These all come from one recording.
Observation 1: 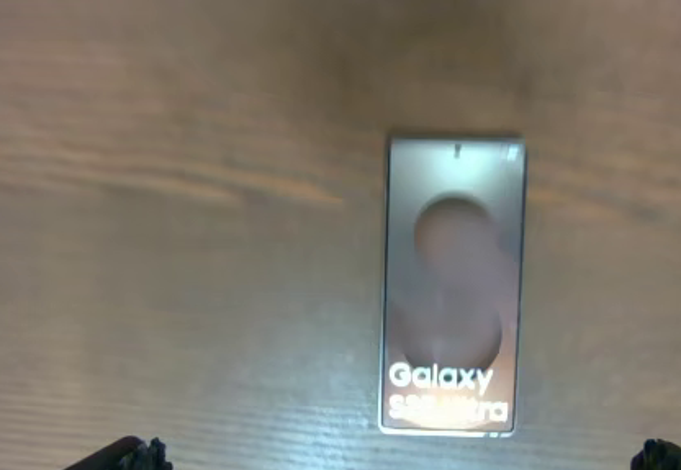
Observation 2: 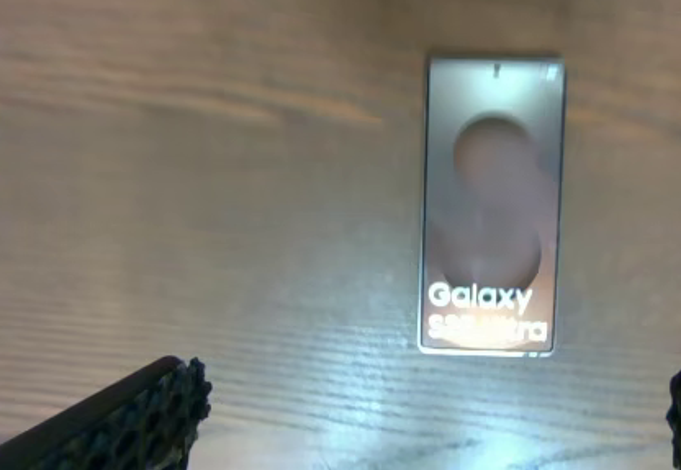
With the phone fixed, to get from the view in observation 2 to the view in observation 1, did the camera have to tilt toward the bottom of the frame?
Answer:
no
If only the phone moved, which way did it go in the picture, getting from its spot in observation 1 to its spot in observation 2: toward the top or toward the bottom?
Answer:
toward the top
